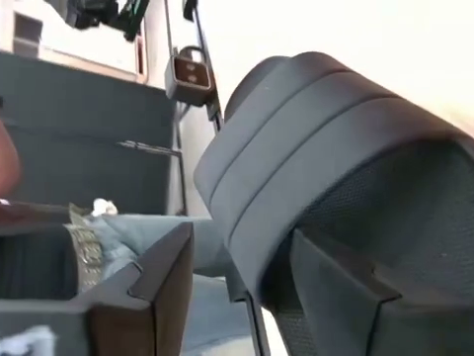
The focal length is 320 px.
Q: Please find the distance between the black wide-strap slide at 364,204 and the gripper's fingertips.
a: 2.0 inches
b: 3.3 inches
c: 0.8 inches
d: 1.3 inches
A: a
